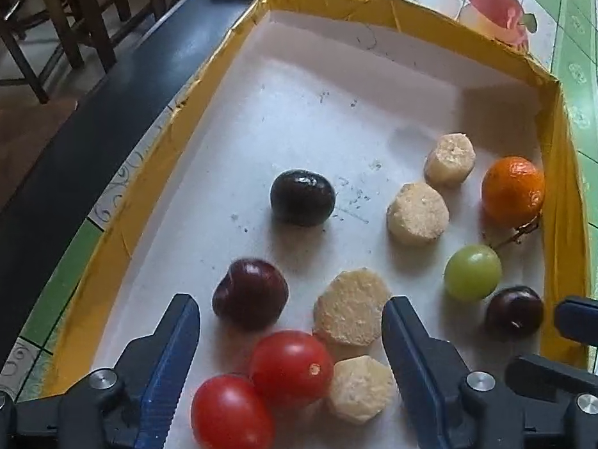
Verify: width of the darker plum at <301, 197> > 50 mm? No.
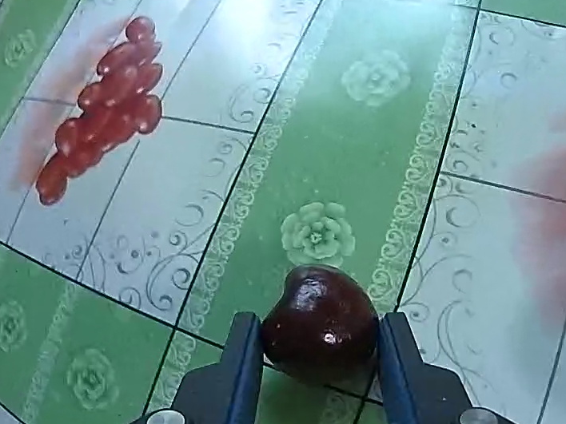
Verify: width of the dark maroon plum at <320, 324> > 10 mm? Yes.
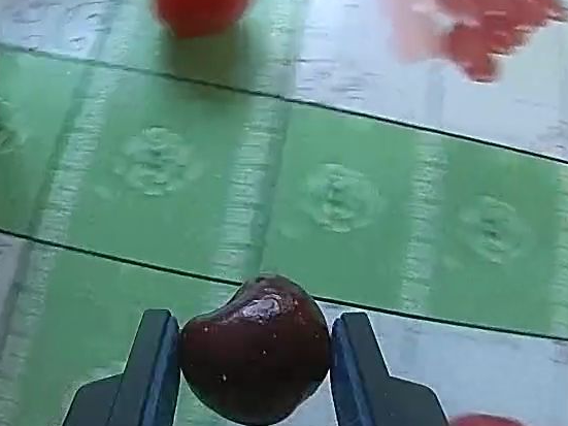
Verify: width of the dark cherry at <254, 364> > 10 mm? Yes.
